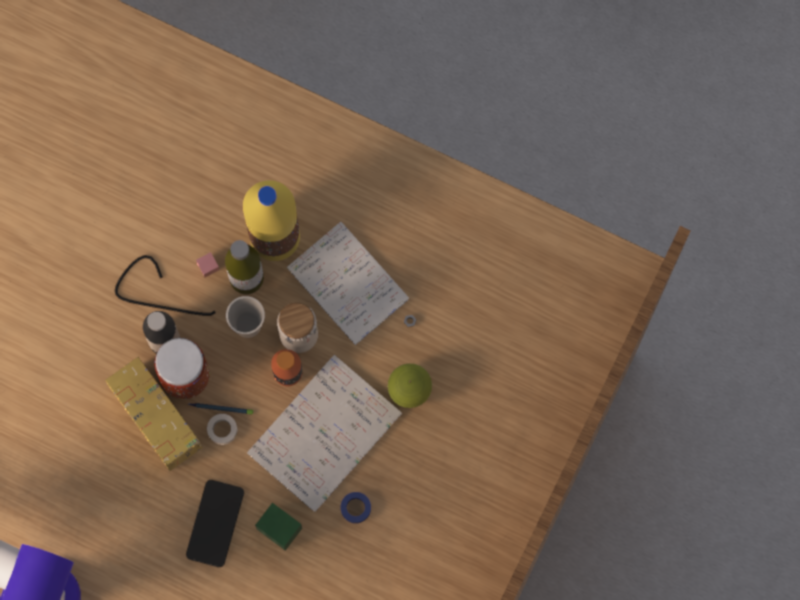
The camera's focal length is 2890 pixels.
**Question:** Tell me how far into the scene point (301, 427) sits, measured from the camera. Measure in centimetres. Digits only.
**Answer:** 498

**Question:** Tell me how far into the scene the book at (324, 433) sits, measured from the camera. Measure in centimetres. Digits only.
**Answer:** 497

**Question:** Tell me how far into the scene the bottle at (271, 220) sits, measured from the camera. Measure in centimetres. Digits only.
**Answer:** 480

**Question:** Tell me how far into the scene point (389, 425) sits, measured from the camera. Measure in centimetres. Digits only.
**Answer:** 498

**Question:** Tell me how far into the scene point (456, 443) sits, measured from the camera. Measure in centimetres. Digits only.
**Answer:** 498

